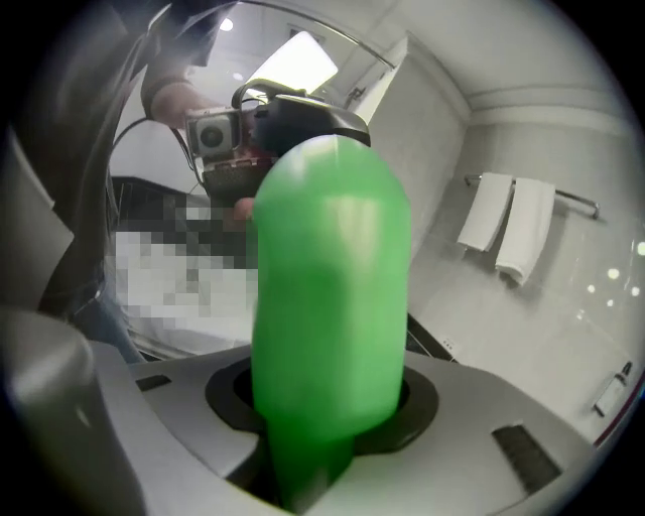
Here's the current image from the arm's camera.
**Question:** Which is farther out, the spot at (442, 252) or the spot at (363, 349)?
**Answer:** The spot at (442, 252)

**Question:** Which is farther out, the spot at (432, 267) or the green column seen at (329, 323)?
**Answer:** The spot at (432, 267)

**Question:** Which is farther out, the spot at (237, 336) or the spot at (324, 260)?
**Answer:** The spot at (237, 336)

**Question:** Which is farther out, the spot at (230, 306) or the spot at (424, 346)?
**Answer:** The spot at (230, 306)

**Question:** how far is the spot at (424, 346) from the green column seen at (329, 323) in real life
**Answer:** Approximately 775mm

